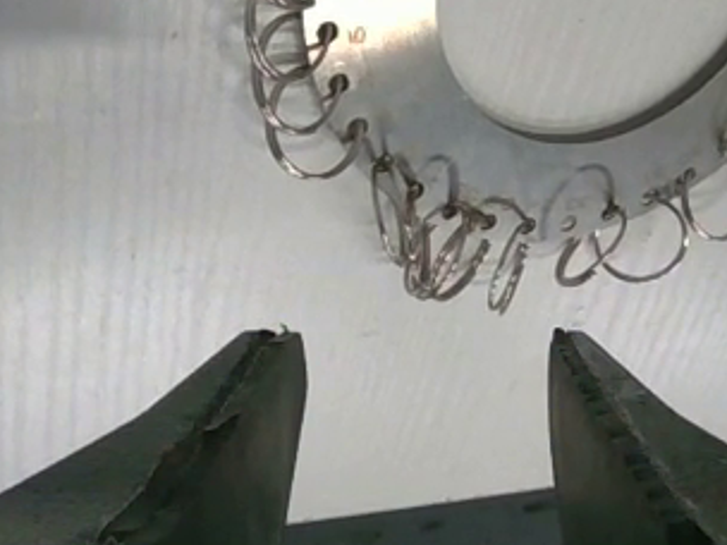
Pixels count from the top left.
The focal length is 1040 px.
Q: Depth to pixel (386, 307), please. (Unit: centimetres) Just the number.
A: 22.3
Q: Pixel (386, 307) from pixel (587, 517), distance, in centimetres? Just the number.
A: 10.9
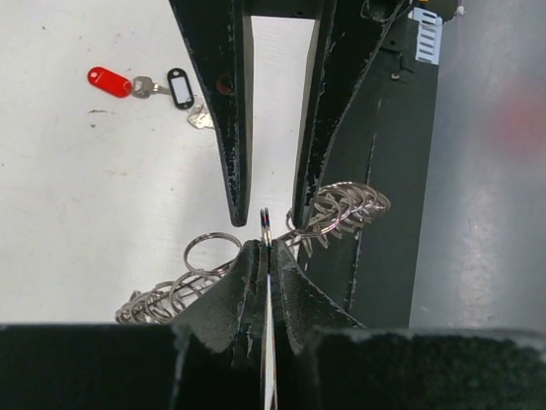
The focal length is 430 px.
Q: Depth to pixel (291, 128), please. (Unit: centimetres) Just the number.
A: 44.9
Q: Pixel (491, 237) from pixel (437, 19), distance, in centimetres? Just the number.
A: 26.2
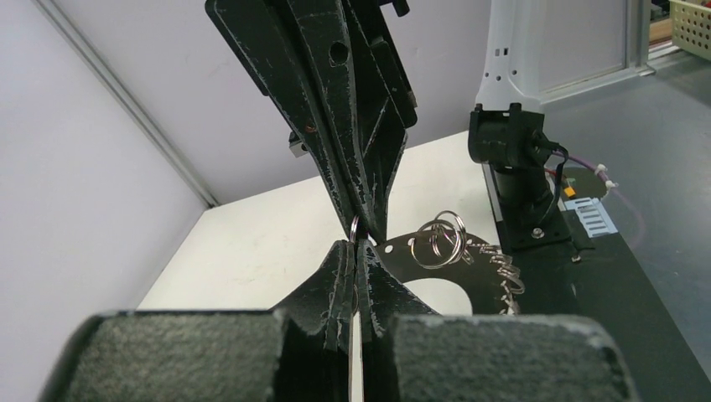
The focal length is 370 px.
Q: Depth to pixel (37, 215), please. (Unit: centimetres) Just the number.
A: 59.0
Q: Pixel (96, 118) from pixel (87, 224), distance, in centimetres? Just the number.
A: 22.2
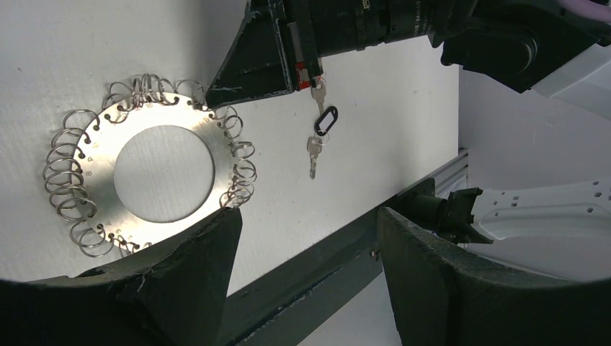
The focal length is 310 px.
Q: Depth to pixel (86, 97), please. (Unit: centimetres) Just the number.
A: 21.2
Q: Pixel (487, 162) from pixel (564, 71), distance, in centimetres? Just the number.
A: 53.3
